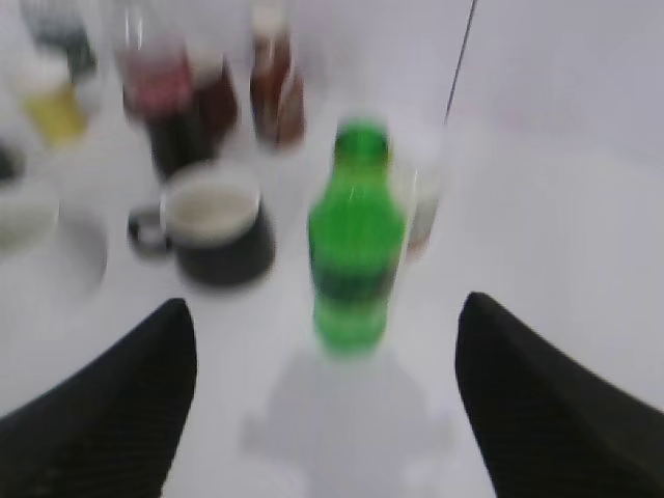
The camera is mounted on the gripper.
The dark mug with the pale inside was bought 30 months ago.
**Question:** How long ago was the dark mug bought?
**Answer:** 30 months ago

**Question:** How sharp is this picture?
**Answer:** The picture is quite blurry, so fine details and any labels can't be made out.

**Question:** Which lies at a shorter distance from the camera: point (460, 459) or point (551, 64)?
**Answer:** Point (460, 459)

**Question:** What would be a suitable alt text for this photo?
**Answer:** A robot gripper's two dark fingers face a green bottle, with a mug and other items behind on a pale surface.

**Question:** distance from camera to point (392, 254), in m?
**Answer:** ~0.275 meters

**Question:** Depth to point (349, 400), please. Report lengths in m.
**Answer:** ~0.371 meters

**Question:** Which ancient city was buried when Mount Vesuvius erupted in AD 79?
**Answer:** Pompeii was buried by the eruption, along with nearby towns such as Herculaneum.

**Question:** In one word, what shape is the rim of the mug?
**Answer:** Round

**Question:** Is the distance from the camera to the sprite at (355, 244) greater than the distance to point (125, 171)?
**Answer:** No

